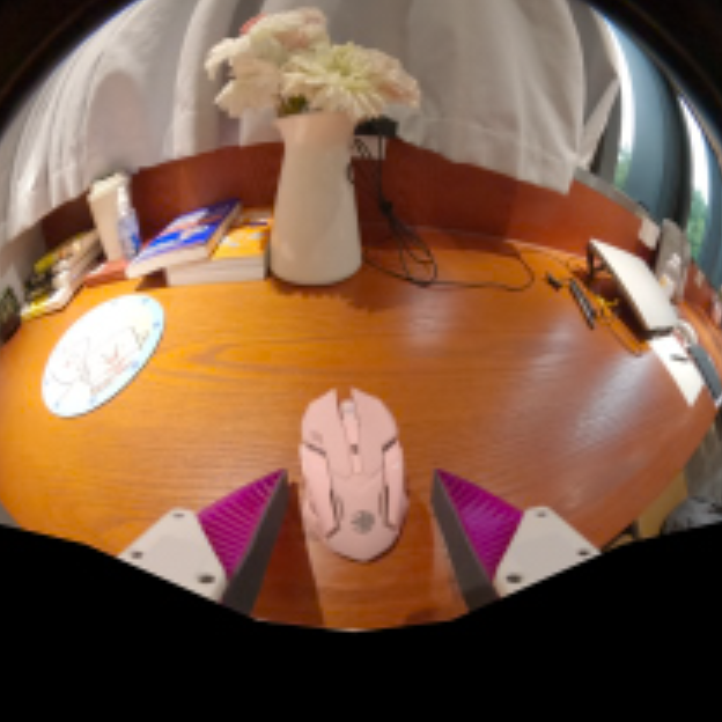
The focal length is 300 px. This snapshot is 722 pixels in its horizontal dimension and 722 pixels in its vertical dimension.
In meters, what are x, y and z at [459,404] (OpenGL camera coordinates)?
(0.089, -0.039, -0.261)

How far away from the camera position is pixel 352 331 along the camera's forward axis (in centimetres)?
32.0

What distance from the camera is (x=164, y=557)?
0.210ft

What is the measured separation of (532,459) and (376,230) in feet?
1.509

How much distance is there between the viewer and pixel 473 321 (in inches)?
13.89

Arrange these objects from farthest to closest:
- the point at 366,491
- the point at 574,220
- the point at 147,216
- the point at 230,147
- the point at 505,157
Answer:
the point at 574,220 > the point at 147,216 > the point at 230,147 > the point at 505,157 > the point at 366,491

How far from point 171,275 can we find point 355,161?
1.152ft

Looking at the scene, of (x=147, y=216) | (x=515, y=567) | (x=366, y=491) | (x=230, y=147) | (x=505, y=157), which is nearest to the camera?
(x=515, y=567)

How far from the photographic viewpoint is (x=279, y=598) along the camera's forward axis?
138mm

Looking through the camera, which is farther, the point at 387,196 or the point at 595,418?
the point at 387,196

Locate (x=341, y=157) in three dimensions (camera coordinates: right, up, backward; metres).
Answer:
(-0.021, 0.235, -0.294)

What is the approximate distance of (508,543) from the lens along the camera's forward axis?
8.0 centimetres

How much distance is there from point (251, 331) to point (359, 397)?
0.152 m

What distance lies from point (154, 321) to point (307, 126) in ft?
0.938

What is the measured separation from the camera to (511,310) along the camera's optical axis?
14.93 inches

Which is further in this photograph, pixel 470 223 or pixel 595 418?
pixel 470 223

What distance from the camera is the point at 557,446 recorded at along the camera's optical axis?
23.0 cm

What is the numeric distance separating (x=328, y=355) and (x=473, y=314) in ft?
0.640

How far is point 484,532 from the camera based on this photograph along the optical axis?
0.298 ft

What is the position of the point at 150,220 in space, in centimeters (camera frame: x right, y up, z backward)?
(-43.0, 28.7, -45.8)

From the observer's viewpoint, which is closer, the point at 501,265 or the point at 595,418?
the point at 595,418

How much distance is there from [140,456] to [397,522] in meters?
0.207

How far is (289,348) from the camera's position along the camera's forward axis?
11.64 inches
